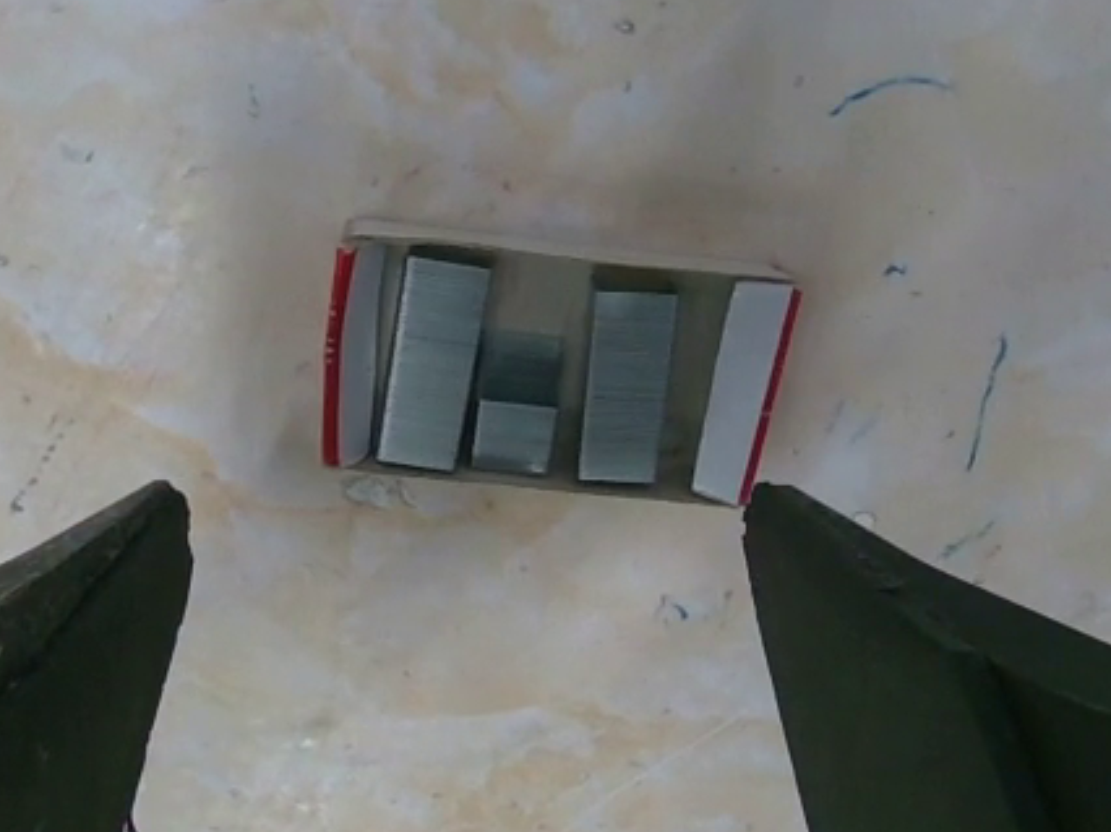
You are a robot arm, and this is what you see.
the small red-edged box at (736, 309) maximum length - 7.1 centimeters
